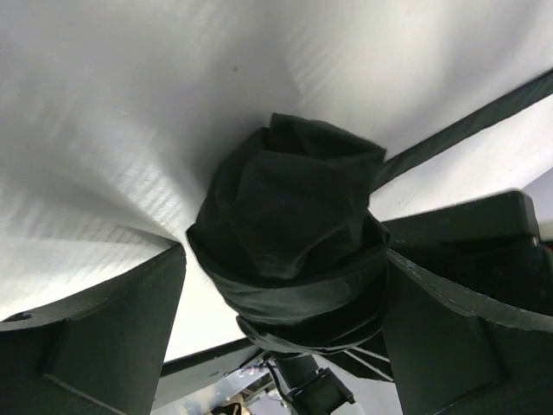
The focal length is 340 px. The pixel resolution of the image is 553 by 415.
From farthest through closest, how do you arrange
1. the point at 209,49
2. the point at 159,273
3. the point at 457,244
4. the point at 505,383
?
1. the point at 457,244
2. the point at 159,273
3. the point at 209,49
4. the point at 505,383

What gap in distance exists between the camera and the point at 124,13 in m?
0.066

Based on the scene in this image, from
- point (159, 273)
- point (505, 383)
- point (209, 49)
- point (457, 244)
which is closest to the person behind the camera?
point (505, 383)

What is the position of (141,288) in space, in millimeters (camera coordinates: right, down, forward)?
(-41, 23, 101)

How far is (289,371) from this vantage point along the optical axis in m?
0.528

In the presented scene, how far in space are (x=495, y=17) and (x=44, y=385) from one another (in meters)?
0.181

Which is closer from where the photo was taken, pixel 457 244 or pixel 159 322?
pixel 159 322

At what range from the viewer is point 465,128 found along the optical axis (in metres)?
0.207

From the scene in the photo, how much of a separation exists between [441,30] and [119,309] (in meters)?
0.139

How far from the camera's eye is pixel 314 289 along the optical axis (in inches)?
3.73

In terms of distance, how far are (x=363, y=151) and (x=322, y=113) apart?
0.114 ft

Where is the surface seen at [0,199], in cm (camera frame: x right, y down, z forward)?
(-7.1, -0.3, 8.5)

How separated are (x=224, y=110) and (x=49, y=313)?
6.7 centimetres

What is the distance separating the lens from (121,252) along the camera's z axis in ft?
0.424

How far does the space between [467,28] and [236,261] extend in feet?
0.400

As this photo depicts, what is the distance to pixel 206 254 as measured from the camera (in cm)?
10.2

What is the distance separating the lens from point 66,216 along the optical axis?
3.95 inches

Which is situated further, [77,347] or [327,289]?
[327,289]

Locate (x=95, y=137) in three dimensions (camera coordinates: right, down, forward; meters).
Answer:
(-0.046, -0.019, 0.085)

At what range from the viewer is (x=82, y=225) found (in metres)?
0.107

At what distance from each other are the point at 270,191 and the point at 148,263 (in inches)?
2.18

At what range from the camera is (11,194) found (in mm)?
85

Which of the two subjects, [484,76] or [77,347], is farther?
[484,76]
